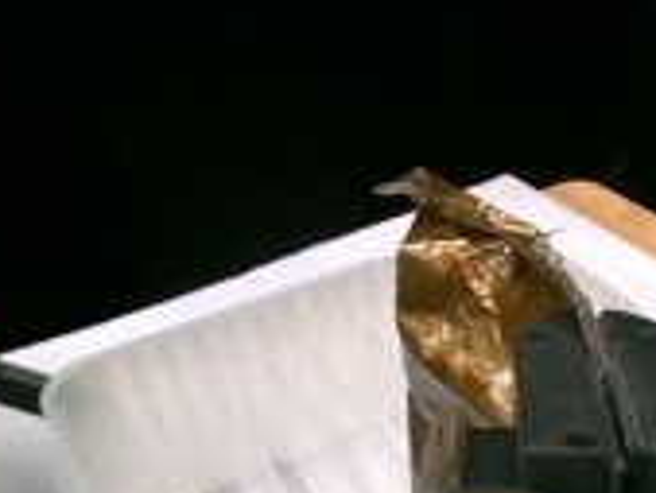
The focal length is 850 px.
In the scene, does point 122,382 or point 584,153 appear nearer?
point 122,382

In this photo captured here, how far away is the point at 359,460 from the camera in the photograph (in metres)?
0.432

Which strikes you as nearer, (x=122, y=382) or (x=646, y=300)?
(x=122, y=382)

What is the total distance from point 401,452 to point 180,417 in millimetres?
109

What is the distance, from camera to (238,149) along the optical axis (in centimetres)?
137.3

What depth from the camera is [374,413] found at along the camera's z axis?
1.460ft

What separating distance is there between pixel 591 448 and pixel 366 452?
37.0cm

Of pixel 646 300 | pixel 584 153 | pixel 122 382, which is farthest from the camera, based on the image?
pixel 584 153

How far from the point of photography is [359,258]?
61.2 cm

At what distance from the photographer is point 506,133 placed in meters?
1.538

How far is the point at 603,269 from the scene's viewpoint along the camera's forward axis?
0.548 meters

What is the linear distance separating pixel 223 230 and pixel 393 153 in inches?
12.24

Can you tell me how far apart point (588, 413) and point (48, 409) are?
0.317 meters

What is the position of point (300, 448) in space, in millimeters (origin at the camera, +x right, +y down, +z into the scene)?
(-13, 103, 436)

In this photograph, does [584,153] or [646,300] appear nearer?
[646,300]

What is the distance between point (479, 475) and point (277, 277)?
525 millimetres

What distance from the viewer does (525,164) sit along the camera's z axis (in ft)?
5.198

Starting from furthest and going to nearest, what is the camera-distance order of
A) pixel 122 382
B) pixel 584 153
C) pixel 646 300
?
pixel 584 153 → pixel 646 300 → pixel 122 382

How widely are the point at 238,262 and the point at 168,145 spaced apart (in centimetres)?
22.5

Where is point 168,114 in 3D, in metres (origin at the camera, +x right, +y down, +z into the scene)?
(-0.218, -0.187, 1.316)

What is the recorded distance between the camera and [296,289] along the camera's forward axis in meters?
0.414

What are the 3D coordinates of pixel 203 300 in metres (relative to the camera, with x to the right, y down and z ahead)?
(-0.079, 0.037, 0.594)

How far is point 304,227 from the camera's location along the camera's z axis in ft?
4.812
